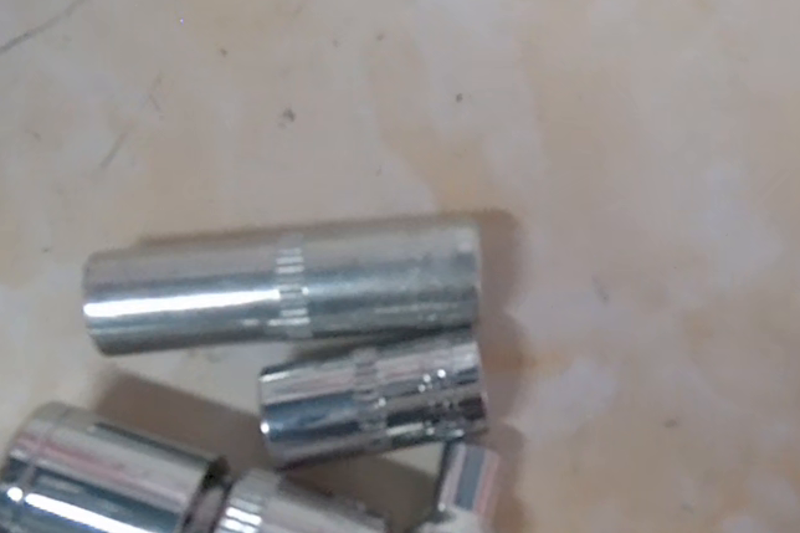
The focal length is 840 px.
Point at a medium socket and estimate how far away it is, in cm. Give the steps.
Position in the image: (347, 277)
Opposite edges: (84, 300), (480, 271)
Apparent size = sqrt((480 - 84)^2 + (300 - 271)^2) = 397 px
Actual size: about 4.6 cm
Depth = focal length * actual size / apparent size = 840 * 4.6 / 397 = 9.7 cm
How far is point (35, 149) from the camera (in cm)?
10.9
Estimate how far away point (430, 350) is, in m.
0.097
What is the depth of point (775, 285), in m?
0.102
